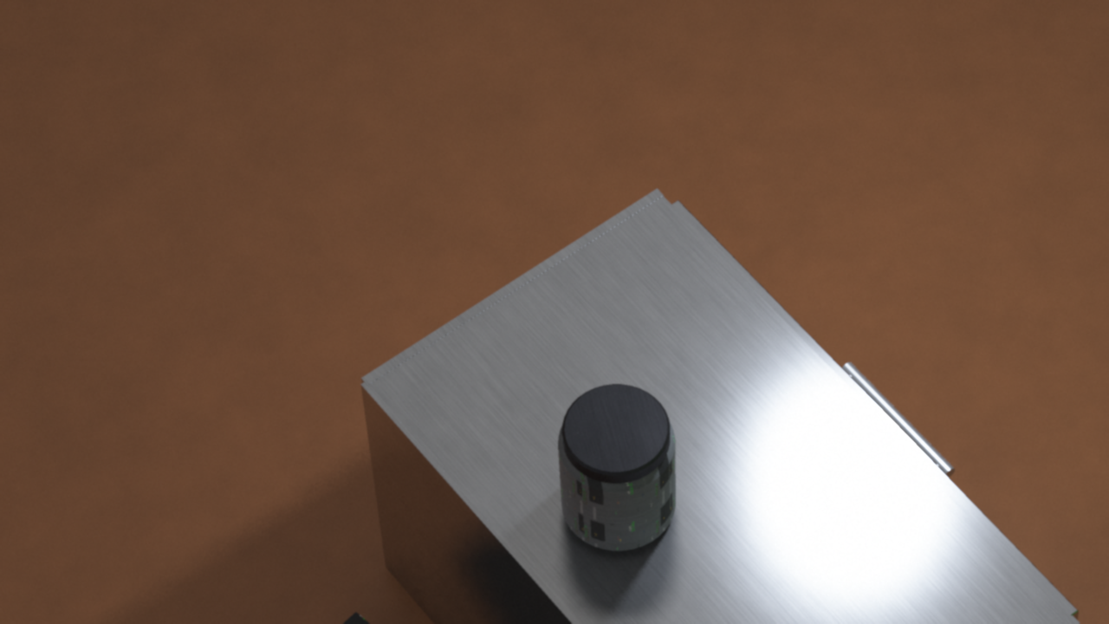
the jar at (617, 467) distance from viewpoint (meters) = 2.82
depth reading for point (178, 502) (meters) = 3.27
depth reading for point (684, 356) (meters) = 3.00
